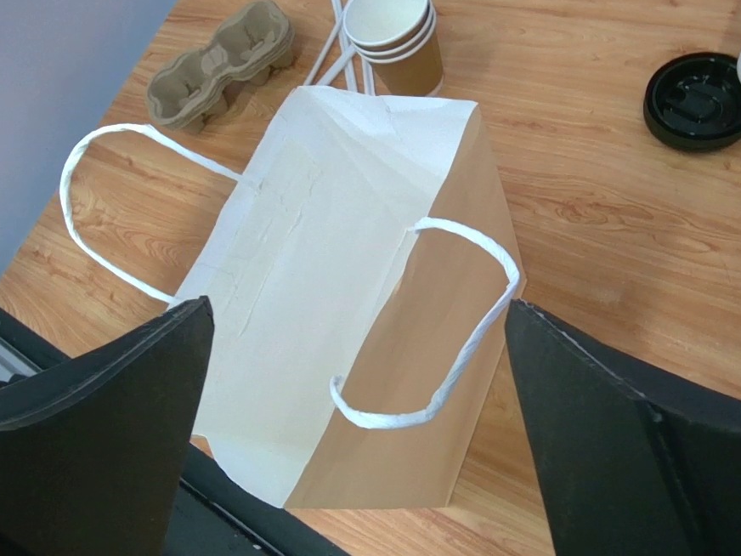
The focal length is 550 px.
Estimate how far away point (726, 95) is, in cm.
47.3
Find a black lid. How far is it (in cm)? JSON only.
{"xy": [701, 110], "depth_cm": 47.8}
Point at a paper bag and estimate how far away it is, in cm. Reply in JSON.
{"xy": [357, 276], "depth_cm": 44.2}
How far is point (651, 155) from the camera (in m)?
0.51
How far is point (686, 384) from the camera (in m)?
0.09
